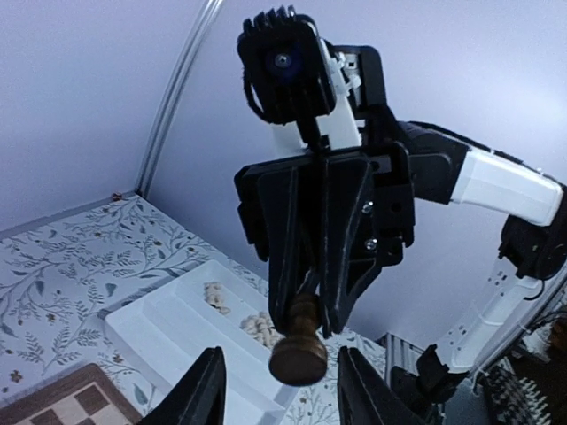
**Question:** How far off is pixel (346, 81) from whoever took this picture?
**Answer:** approx. 202 mm

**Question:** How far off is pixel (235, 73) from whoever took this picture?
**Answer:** approx. 624 mm

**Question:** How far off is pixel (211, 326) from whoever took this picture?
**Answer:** approx. 458 mm

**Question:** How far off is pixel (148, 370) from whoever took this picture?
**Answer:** approx. 326 mm

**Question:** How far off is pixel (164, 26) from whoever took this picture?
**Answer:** approx. 521 mm

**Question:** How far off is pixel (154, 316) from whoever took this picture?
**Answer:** approx. 417 mm

